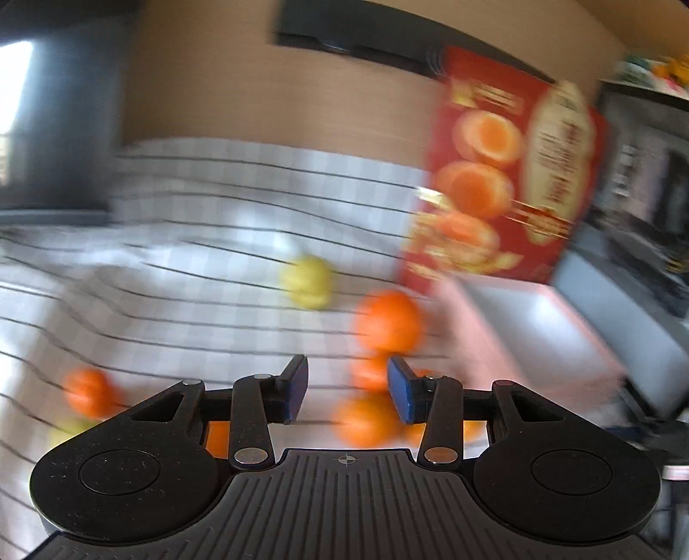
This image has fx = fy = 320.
<question>The small yellow-green fruit located at (307, 278) — depth? Reply in plain English.</question>
<answer>Maybe 34.7 cm.</answer>
<question>Is the breadth of the small yellow-green fruit located at (307, 278) smaller than 3 cm?</question>
<answer>No</answer>
<question>Distance of the pink box located at (517, 331) from the lens? Reply in plain English.</question>
<answer>Depth: 41.8 cm.</answer>
